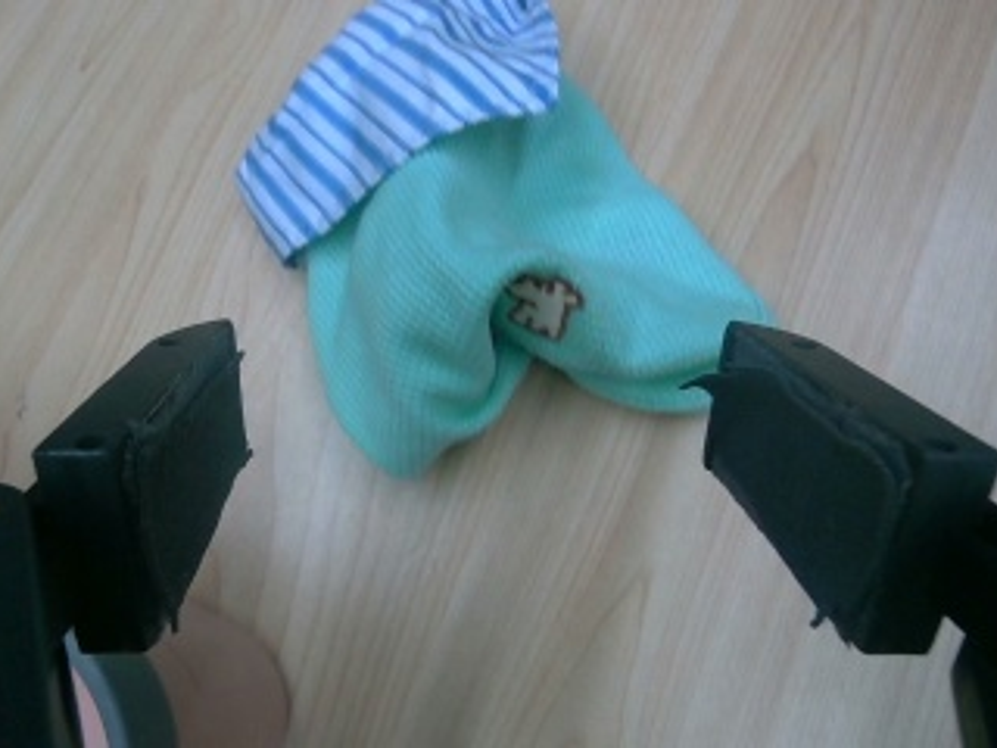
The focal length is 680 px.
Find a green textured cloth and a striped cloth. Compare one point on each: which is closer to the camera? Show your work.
Green textured cloth: at (515, 257), depth ≈ 15.9 cm
Striped cloth: at (428, 70), depth ≈ 21.4 cm
Comparison: 15.9 < 21.4
Closer to the camera: green textured cloth
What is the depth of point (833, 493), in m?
0.077
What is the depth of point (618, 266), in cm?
20.1
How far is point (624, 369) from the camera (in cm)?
18.2
